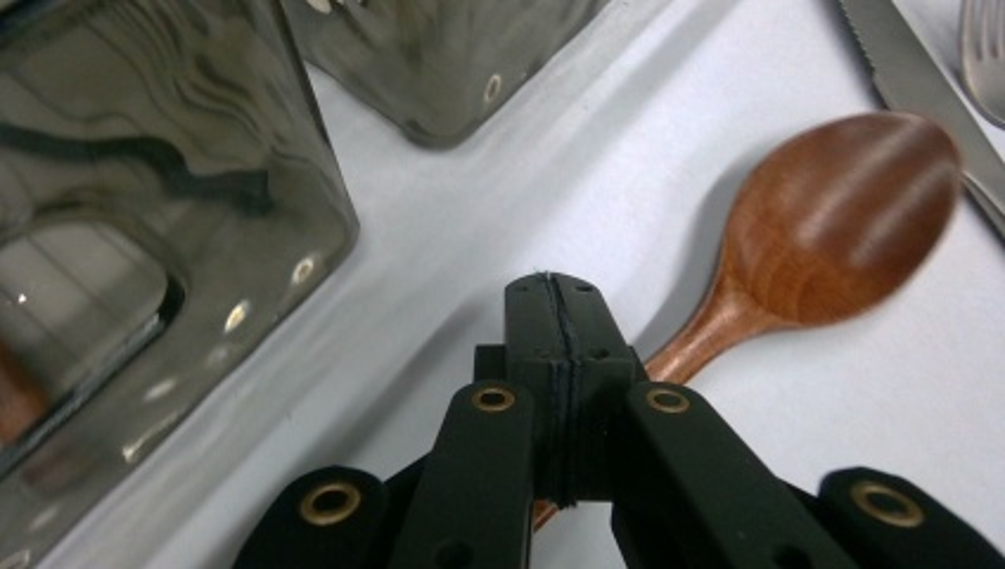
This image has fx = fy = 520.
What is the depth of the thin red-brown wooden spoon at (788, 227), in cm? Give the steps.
True span ~ 4.0 cm
Edges: (762, 162), (827, 323)
Span in the image = sqrt((827 - 762)**2 + (323 - 162)**2) = 174 px
Depth = focal length * true span / span in the image = 520 * 4.0 / 174 = 12.0 cm
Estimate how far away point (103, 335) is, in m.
0.07
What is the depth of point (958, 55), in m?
0.16
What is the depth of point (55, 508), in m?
0.09
